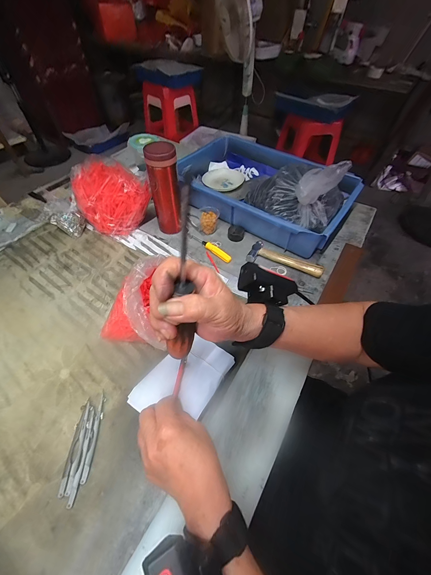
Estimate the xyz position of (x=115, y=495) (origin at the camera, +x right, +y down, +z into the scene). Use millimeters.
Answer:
(-121, 250, 295)

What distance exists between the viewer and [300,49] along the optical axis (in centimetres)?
208.5

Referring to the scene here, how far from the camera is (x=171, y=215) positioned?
1.835 feet

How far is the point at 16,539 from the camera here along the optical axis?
27.0 centimetres

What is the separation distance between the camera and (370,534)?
182 millimetres

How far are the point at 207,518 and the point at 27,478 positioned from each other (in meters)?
0.243

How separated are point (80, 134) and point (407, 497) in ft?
9.295

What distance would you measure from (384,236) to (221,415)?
1.728m

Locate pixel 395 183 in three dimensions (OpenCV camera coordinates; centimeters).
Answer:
(138.0, -79.7, 187.8)

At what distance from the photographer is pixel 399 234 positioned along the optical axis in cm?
160.9

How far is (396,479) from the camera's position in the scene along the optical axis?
190 millimetres

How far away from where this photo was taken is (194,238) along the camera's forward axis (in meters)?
0.580

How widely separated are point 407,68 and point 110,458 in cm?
253.6

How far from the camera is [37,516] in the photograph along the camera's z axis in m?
0.282

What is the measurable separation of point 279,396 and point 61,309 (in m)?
0.405

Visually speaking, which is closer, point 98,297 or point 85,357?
point 85,357

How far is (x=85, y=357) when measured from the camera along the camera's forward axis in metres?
0.401

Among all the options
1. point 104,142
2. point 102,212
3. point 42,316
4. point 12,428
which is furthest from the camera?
point 104,142

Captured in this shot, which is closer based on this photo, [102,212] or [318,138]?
[102,212]

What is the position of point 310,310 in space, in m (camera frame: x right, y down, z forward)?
(0.116, 0.028, 0.298)

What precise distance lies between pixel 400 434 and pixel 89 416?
0.363m

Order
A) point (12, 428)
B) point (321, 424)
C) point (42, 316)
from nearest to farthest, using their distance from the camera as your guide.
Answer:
1. point (321, 424)
2. point (12, 428)
3. point (42, 316)

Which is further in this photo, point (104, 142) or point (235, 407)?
point (104, 142)
